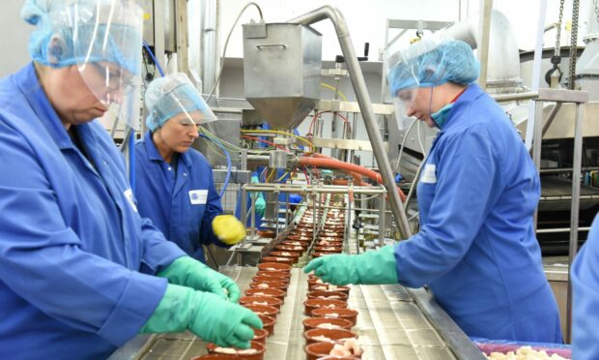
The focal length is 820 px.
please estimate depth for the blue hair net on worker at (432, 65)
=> 88.2 in
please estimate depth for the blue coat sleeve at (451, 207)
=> 81.5 in
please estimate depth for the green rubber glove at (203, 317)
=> 67.1 in
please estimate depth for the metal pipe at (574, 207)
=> 103.2 in
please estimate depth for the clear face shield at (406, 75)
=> 89.8 in
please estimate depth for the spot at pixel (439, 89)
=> 88.9 in
